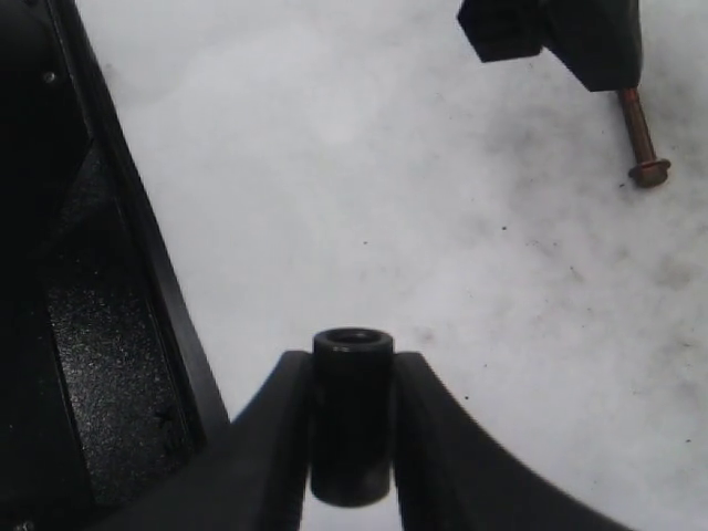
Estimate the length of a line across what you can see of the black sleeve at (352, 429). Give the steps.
Actual span: about 3.5 cm
Endpoints: (352, 507), (354, 328)
Span in the image = sqrt((354 - 352)^2 + (507 - 328)^2) = 179 px
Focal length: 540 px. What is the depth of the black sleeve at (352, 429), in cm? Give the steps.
Depth = focal length * actual span / span in the image = 540 * 3.5 / 179 = 10.6 cm
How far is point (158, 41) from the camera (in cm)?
37.6
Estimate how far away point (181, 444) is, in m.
0.308
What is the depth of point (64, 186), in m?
0.354
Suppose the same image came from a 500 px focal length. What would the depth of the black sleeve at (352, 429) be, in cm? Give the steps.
Depth = focal length * actual span / span in the image = 500 * 3.5 / 179 = 9.8 cm
